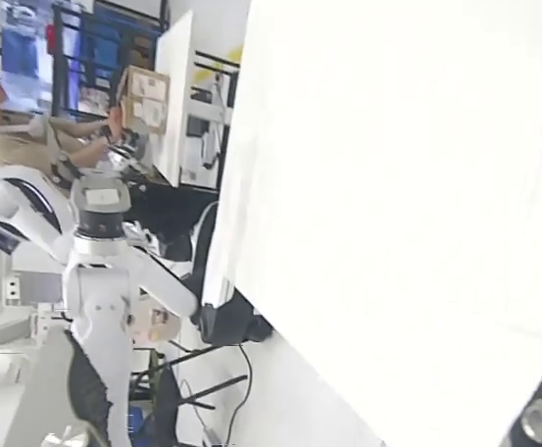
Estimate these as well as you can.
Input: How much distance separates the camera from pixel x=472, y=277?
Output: Around 27.0 centimetres.
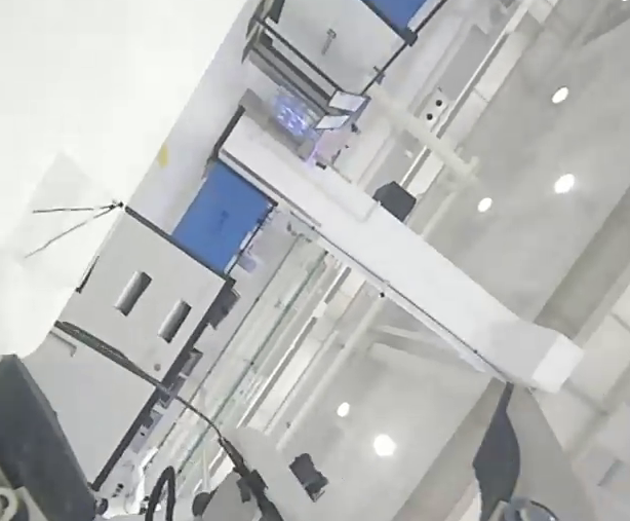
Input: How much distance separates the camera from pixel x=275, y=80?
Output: Around 378.2 centimetres.
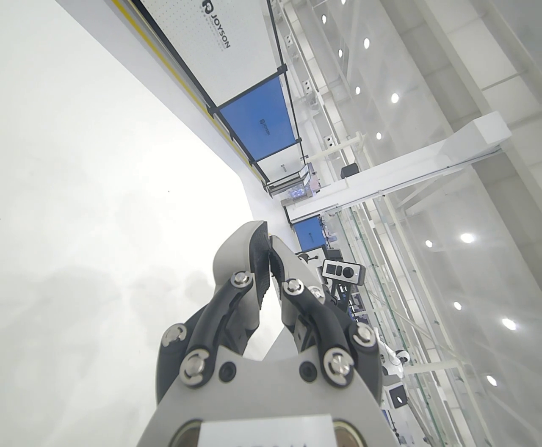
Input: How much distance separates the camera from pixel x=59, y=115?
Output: Around 19.8 centimetres.
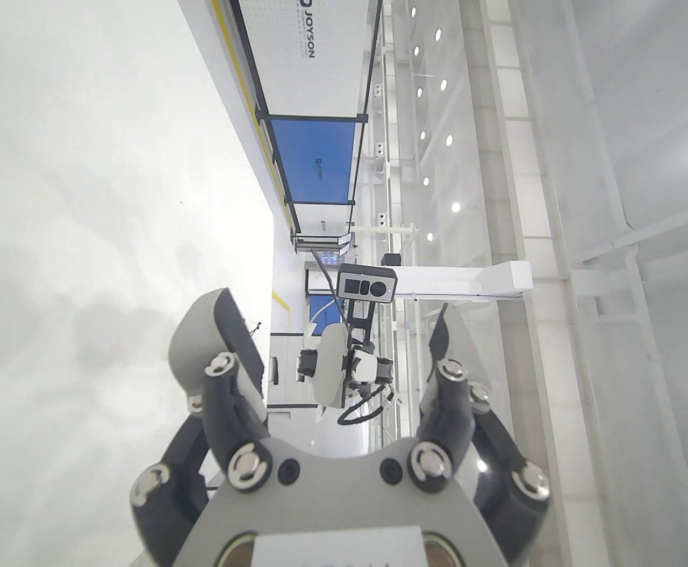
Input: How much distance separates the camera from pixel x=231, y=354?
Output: Around 8.5 centimetres.
